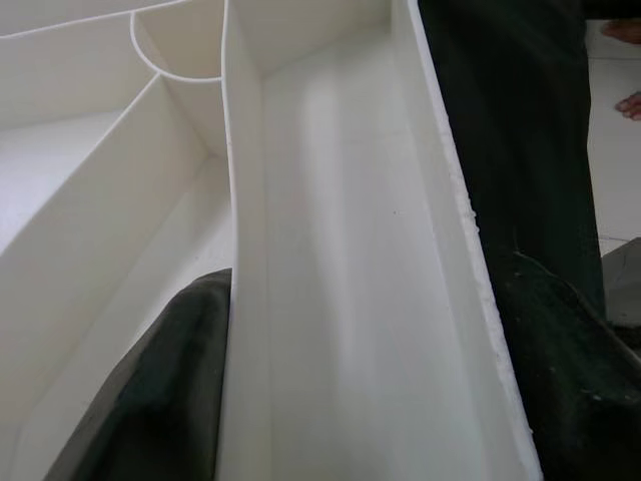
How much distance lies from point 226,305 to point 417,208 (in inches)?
2.47

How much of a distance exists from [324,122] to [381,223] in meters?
0.048

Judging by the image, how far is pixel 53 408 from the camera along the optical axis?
0.113 meters

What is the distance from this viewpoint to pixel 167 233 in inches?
5.42

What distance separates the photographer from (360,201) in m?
0.124

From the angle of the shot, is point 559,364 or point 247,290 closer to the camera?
point 559,364

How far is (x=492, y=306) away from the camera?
6.7 cm

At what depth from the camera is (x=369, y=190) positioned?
0.125 m

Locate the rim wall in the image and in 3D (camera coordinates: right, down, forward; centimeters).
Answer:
(332,301), at (0.2, 1.6, 10.9)

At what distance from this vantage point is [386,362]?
9.7 centimetres

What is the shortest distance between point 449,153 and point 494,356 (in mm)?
38

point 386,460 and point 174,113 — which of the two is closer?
point 386,460

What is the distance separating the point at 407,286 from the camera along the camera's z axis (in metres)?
0.105

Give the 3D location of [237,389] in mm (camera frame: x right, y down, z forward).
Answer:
(-17, 29, 77)

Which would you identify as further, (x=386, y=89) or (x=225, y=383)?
(x=386, y=89)

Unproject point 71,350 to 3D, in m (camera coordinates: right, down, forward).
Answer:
(-0.075, 0.033, 0.119)

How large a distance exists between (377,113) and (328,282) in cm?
6.3

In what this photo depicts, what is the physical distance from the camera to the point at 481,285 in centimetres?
6.8
